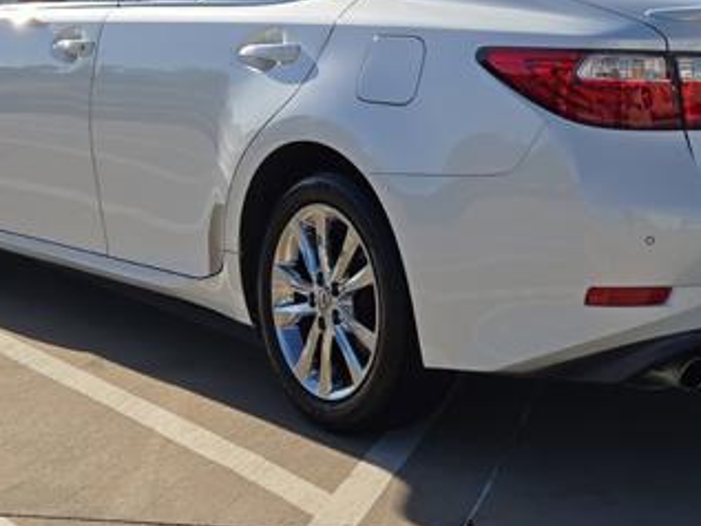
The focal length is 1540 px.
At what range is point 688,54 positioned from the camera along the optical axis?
3.56m

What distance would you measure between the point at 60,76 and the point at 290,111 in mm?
1383

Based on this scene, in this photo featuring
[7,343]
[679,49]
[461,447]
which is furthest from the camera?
[7,343]

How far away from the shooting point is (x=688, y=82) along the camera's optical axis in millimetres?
3553

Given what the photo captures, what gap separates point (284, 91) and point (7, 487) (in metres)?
1.30

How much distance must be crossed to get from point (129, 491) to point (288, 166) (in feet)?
3.38

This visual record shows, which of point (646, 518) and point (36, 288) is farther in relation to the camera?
point (36, 288)

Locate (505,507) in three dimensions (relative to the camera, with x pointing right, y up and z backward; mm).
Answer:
(387, -609, -3870)

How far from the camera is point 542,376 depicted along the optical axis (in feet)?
12.7

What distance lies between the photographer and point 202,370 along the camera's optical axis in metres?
5.23

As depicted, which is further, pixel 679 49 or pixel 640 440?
pixel 640 440

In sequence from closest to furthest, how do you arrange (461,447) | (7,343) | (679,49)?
(679,49)
(461,447)
(7,343)

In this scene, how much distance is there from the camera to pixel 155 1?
5065mm

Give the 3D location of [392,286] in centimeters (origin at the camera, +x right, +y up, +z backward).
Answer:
(11, -6, -402)

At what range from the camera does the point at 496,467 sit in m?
4.17

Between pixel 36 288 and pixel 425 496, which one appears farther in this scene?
pixel 36 288

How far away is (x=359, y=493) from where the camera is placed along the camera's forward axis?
400 cm

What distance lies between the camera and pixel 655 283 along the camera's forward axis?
3566mm

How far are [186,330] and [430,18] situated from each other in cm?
214

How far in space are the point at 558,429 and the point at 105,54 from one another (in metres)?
1.97

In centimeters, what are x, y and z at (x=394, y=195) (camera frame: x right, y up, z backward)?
(11, 17, -395)

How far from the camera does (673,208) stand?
11.6ft

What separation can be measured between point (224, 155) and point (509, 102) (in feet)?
3.86
